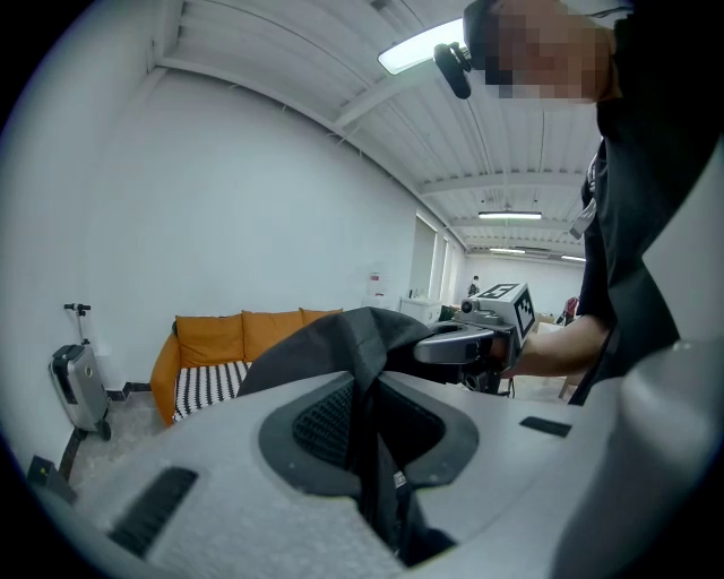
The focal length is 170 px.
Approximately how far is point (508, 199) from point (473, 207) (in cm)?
85.9

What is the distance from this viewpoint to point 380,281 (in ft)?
6.972

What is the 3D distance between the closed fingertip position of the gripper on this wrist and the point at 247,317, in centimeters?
138.0

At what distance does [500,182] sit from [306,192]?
8.509 ft

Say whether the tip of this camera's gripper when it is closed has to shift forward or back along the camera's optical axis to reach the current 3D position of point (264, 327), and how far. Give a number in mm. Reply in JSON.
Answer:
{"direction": "forward", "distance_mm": 1093}

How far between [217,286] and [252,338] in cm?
49.9

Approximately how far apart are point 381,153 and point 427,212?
179.5 centimetres

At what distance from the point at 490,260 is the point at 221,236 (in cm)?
612.5

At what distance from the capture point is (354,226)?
2.006 m

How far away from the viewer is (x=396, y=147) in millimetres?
1833

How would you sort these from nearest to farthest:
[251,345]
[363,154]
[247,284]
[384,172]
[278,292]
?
[251,345]
[247,284]
[278,292]
[363,154]
[384,172]

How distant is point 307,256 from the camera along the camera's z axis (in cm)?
162.8

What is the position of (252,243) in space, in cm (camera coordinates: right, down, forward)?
(-92.0, -38.1, 125.6)

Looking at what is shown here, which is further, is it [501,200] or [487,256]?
[487,256]

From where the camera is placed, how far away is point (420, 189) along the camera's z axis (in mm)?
2641

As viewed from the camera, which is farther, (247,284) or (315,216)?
(315,216)

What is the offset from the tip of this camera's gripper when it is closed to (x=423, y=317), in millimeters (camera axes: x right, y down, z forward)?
(995, 413, 2614)

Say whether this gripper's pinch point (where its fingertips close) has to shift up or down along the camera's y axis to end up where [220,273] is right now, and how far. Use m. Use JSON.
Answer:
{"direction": "up", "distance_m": 0.179}

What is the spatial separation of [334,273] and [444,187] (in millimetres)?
2260

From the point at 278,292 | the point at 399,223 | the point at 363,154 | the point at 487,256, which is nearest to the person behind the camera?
the point at 278,292

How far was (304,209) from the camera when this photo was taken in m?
1.537

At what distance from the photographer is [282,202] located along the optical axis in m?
1.371

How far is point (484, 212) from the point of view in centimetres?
254.0

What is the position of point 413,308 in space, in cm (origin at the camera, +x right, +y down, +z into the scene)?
(85.8, 32.5, 283.7)

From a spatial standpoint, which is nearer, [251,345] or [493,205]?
[251,345]

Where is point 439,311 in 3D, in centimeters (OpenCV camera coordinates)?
(150.7, 44.3, 319.3)

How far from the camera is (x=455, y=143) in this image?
4.990 feet
